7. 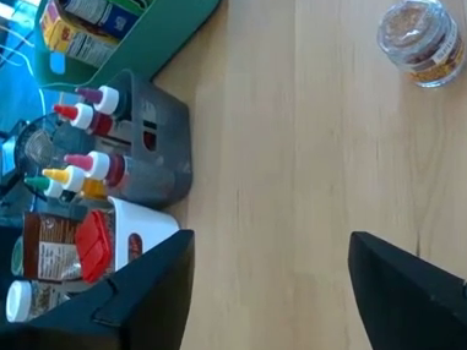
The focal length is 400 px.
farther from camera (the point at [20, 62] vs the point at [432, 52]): the point at [20, 62]
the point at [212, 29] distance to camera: 47.2 cm
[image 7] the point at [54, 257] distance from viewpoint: 41.9 cm
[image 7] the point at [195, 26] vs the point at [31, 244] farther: the point at [195, 26]
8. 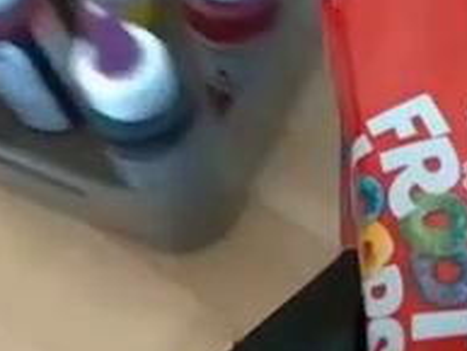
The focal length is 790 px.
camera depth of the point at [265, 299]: 31.9 cm
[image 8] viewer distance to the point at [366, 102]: 9.0 cm
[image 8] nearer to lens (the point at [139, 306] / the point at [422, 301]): the point at [422, 301]
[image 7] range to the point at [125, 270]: 7.9 cm
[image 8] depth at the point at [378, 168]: 8.8 cm
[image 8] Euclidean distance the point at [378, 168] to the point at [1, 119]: 30.6 cm
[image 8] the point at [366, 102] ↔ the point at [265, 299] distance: 23.7 cm
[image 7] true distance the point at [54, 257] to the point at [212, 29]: 31.3 cm
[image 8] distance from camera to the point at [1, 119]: 37.0 cm
